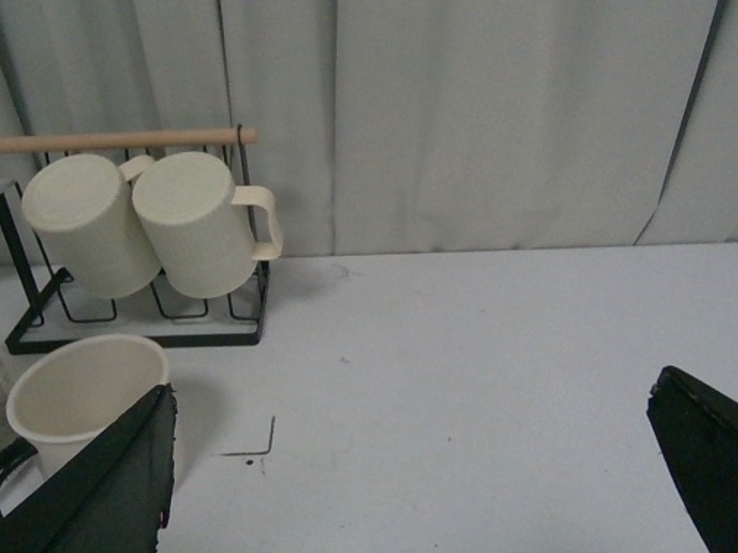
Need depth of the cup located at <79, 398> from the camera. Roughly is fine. 394 mm.
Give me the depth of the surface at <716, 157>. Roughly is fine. 589 mm.
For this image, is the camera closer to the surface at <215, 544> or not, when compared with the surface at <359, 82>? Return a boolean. True
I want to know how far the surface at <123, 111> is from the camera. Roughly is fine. 524 mm.
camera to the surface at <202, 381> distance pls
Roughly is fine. 484 mm.
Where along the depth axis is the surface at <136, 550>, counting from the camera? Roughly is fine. 84 mm.
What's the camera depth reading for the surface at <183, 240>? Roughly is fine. 425 mm.
